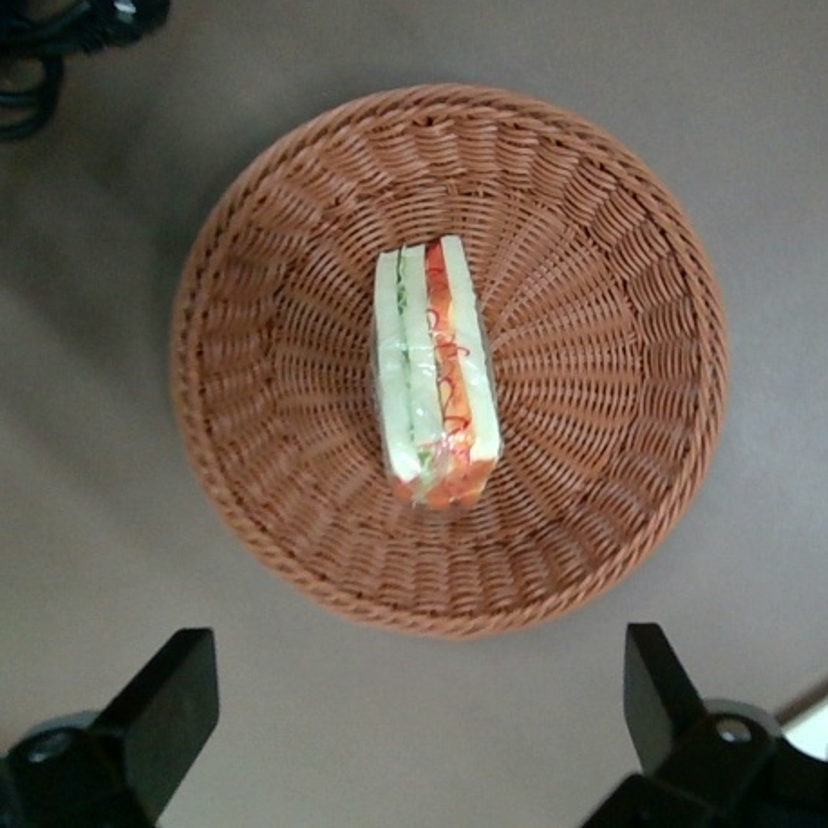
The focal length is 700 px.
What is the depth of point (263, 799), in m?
0.472
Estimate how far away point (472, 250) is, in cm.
39.8
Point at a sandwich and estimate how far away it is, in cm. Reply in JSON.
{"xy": [434, 375], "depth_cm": 32.5}
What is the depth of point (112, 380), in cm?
42.1
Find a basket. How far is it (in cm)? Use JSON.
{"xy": [624, 286], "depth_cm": 40.8}
